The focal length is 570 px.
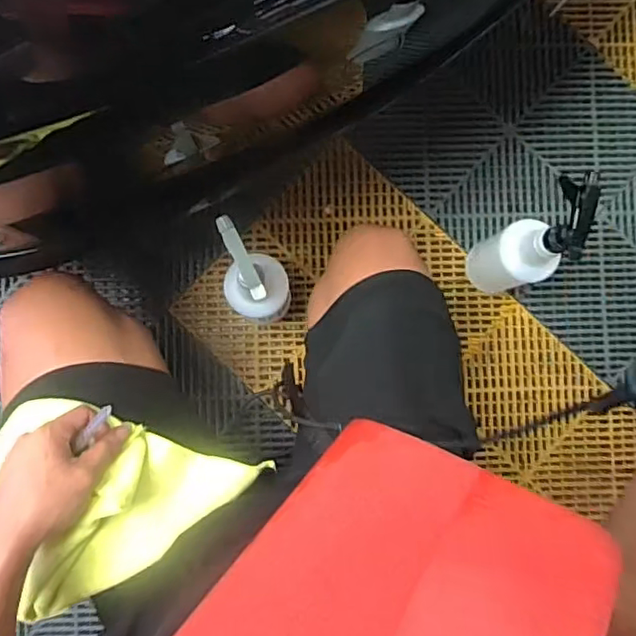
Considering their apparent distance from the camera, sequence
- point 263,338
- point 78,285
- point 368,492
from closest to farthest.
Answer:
point 368,492 → point 78,285 → point 263,338

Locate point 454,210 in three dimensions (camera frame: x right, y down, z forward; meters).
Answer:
(0.221, -0.174, 0.922)

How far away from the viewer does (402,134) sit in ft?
3.04

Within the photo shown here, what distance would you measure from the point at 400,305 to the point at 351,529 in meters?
0.55

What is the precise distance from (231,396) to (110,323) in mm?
302

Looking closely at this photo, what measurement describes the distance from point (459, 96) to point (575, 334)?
0.43 meters

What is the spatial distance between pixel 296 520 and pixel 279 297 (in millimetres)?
607

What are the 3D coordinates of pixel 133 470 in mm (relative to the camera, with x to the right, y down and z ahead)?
(-168, 139, 521)

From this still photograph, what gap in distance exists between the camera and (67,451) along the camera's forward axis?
1.622ft

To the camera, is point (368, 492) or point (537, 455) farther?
point (537, 455)

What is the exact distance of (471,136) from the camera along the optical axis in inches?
36.85

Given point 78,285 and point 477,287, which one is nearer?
point 78,285

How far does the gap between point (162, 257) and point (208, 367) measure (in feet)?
0.62

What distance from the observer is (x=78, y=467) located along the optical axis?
0.49 m

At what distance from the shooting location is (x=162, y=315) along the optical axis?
91.8 centimetres

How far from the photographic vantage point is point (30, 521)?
0.45 meters

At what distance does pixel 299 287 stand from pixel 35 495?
1.709ft

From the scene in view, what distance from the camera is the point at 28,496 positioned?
46.2 cm

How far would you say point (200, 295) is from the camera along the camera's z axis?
0.91m

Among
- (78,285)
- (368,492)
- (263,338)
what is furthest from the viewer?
(263,338)

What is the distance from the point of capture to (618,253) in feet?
3.04

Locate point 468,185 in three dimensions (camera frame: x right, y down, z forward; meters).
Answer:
(0.245, -0.215, 0.925)
